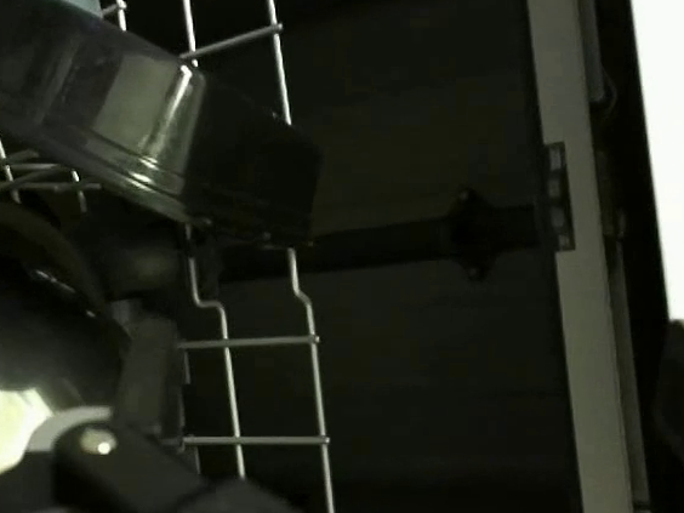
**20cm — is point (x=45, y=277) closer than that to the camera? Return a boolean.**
False

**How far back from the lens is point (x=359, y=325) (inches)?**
18.5in.

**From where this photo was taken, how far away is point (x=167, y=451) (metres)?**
0.113m.

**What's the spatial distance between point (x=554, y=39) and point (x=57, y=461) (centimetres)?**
29.3cm.

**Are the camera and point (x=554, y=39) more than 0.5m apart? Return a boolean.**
False

